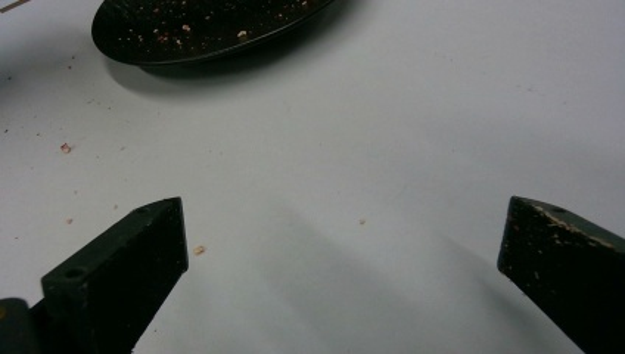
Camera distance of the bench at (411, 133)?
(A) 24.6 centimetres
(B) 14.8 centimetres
B
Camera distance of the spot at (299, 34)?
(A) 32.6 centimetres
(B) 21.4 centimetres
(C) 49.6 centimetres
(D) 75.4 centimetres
B
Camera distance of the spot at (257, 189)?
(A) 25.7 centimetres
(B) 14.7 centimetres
B
